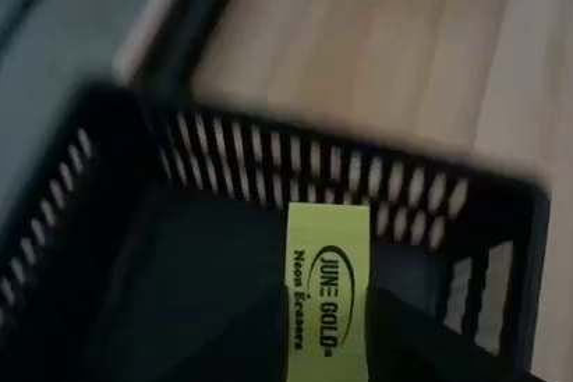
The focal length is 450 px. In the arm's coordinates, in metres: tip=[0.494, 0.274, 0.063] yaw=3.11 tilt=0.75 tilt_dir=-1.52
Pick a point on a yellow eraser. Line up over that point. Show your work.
Yellow eraser: at (328, 306)
Spot straight below the gripper: (334, 311)
Error right in the image ≈ -0.001 m
Error up in the image ≈ 0.000 m
Image right, in the arm's axes = (cos(yaw), sin(yaw)) = (cos(3.11), sin(3.11)) = (-1.000, 0.032)
Image up, in the arm's axes = (-sin(yaw), cos(yaw)) = (-0.032, -1.000)
Move = error right × image right + error up × image up = -0.001 × (-1.000, 0.032) + 0.000 × (-0.032, -1.000) = (0.001, 0.000) m
Target = tip + move = (0.494, 0.274) + (0.001, 0.000) = (0.495, 0.274) m
Distance to move = √(0.001² + 0.000²) = 0.001 m
Lined up before moving (within 0.02 m)? 0.001 < 0.02, so yes
